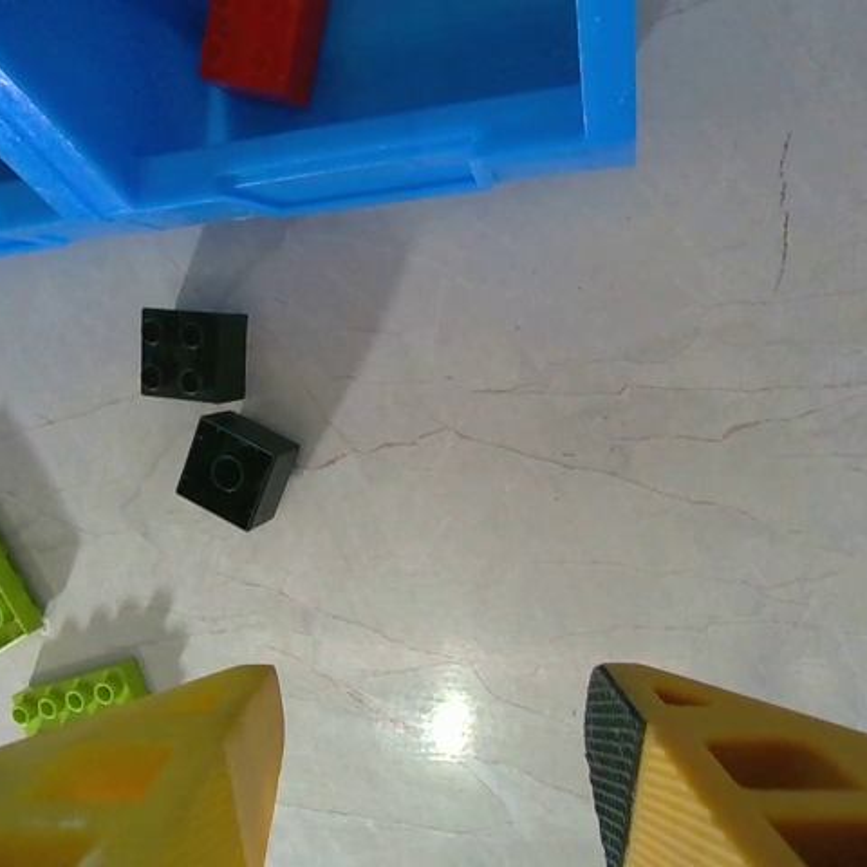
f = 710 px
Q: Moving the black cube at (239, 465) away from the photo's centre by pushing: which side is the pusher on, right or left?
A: right
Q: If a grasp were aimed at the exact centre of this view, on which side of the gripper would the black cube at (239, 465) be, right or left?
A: left
